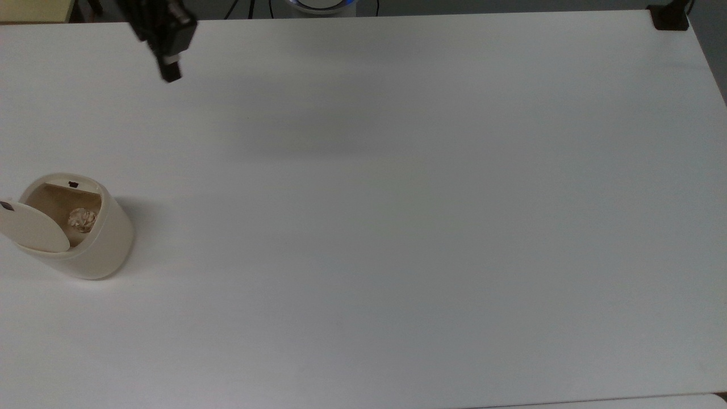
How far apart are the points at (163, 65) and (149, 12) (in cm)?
7.0
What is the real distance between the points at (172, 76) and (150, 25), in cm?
6.8
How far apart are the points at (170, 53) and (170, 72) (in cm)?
4.1
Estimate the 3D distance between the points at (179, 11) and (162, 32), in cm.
4.5
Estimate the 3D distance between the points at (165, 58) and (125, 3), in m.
0.073
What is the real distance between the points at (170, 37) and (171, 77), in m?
0.071
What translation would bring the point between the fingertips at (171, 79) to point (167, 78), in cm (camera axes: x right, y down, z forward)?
0.0, 0.2, -1.2
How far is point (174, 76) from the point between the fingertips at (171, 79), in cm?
1.7
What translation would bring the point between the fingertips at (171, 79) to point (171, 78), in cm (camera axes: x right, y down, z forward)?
0.6, 0.3, -1.6
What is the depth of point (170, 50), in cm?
55.5
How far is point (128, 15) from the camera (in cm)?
58.0
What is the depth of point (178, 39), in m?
0.541
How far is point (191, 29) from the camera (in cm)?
54.0
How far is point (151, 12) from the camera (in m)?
0.539
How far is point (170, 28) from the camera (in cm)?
53.1
